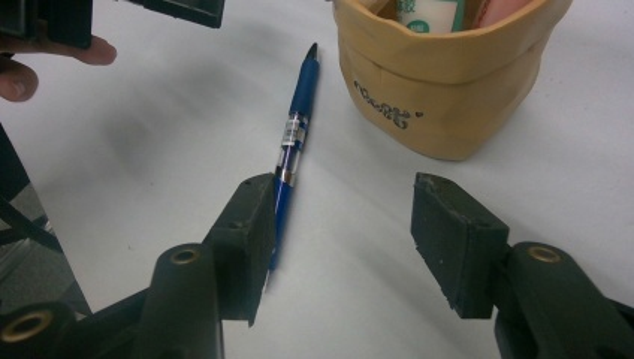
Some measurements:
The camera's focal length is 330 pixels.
need distance point (175, 126) to point (603, 289)
(Unit: millimeters) Number only. 241
Let me know whether point (471, 39) is farther from the camera than 200 mm. No.
When you look at this picture and think about how far things are from the camera, which would you say is nearer, point (588, 78) or point (159, 249)? point (588, 78)
Report the depth value at point (355, 234). (Unit: millimeters) Number only. 153
Depth reading at point (603, 289)? (Unit: millimeters) Number only. 116
Identify the one closer to the camera: point (175, 126) or point (17, 264). point (175, 126)
